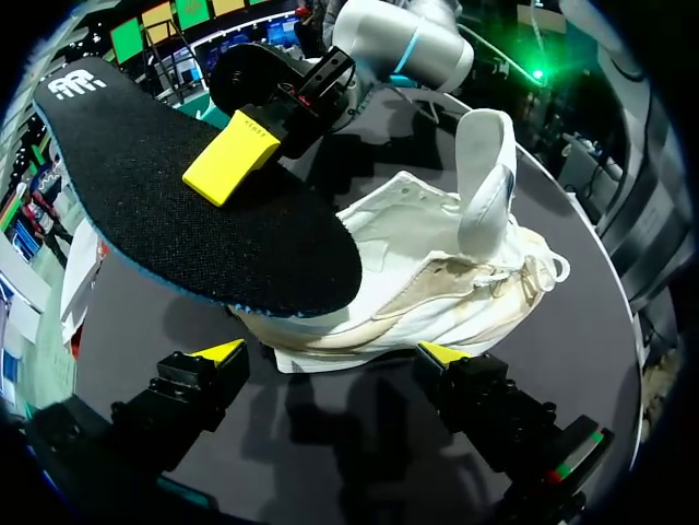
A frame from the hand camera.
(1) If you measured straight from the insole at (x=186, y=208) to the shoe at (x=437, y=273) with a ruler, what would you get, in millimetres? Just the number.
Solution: 109
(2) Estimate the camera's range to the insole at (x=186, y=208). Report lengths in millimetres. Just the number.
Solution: 69
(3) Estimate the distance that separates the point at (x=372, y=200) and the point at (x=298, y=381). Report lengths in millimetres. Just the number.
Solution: 154
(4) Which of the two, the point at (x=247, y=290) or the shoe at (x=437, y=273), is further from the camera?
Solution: shoe at (x=437, y=273)
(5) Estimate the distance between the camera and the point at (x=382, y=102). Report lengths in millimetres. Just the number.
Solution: 540
